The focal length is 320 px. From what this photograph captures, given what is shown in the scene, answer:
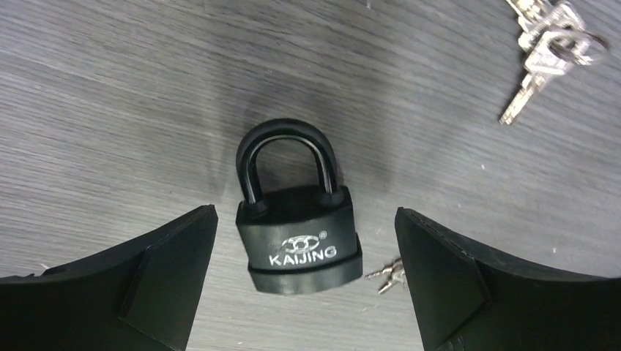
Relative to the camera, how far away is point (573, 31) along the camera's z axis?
11.7 centimetres

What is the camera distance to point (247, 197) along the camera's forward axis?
0.14 metres

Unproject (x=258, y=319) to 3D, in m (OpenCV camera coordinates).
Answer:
(-0.037, 0.104, 0.227)

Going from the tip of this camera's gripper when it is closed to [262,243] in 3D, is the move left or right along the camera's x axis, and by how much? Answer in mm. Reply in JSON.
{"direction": "left", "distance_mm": 18}

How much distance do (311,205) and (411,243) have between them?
4.4cm

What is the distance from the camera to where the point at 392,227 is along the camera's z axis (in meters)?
0.18

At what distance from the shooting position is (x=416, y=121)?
13.7 cm

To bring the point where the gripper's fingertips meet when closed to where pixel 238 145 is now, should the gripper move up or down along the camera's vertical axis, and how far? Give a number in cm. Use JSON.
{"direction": "up", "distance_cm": 3.2}

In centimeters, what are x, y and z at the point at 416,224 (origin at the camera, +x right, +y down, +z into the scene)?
(4.1, 1.9, 12.1)

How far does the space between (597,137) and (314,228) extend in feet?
0.46

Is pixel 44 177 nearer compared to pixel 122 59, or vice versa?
pixel 122 59

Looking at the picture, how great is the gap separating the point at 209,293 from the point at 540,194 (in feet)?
0.67

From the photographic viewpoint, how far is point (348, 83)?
0.12 m

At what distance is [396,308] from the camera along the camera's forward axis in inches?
9.05

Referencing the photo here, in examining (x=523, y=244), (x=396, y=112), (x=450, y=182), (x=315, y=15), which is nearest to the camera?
(x=315, y=15)

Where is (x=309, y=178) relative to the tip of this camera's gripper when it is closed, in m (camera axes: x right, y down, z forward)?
(0.003, -0.017, 0.003)

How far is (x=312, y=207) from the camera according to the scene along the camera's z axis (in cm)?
14.0

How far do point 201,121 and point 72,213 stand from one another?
0.09m

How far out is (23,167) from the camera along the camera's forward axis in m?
0.14

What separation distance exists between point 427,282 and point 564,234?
0.459 feet

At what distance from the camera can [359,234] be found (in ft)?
0.58

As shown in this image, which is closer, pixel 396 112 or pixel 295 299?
pixel 396 112

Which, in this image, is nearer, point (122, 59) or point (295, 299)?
point (122, 59)

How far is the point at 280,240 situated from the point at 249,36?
83 millimetres

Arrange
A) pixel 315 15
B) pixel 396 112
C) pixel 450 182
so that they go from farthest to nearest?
pixel 450 182
pixel 396 112
pixel 315 15

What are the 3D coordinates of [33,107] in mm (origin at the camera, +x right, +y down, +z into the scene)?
(-109, -27, 123)

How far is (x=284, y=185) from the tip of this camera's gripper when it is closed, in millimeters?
17
